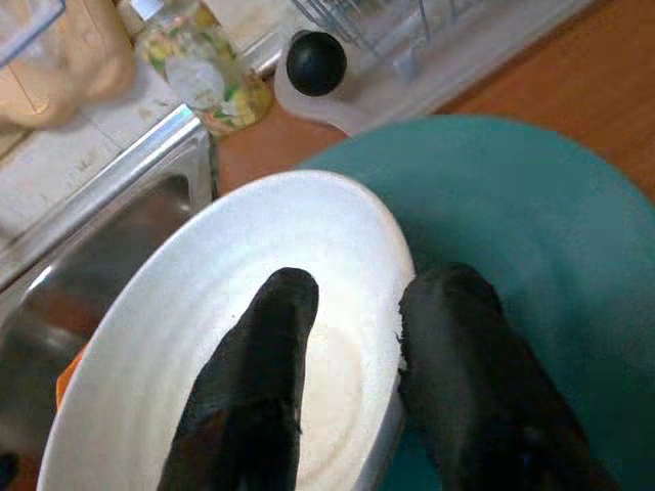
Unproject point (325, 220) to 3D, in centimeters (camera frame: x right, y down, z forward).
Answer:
(0.0, -0.8, 16.7)

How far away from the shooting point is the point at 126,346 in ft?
0.631

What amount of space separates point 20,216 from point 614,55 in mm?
726

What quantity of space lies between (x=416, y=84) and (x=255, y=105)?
0.683 ft

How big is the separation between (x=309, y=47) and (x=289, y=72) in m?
0.027

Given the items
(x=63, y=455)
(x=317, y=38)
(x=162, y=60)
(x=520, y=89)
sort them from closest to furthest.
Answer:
1. (x=63, y=455)
2. (x=520, y=89)
3. (x=317, y=38)
4. (x=162, y=60)

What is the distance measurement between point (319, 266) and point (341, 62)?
204mm

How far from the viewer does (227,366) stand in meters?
0.066

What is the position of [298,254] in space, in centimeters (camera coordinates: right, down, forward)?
(-1.3, 0.6, 18.7)

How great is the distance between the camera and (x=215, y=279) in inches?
8.03

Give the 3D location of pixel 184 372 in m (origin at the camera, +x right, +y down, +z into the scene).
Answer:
(-0.068, 0.064, 0.197)

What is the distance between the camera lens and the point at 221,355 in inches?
2.78

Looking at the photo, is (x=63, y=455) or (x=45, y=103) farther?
(x=45, y=103)

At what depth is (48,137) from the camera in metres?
0.548

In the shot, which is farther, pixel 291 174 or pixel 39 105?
pixel 39 105

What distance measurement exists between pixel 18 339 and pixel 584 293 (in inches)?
25.48

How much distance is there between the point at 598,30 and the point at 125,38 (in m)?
0.486

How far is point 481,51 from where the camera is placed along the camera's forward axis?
27.2 cm

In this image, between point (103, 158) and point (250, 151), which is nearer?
point (250, 151)

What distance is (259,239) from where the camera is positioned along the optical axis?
0.639 ft

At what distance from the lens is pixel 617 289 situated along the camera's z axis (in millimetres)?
116

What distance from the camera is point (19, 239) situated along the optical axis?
622 millimetres

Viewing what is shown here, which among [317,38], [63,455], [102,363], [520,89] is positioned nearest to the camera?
[63,455]
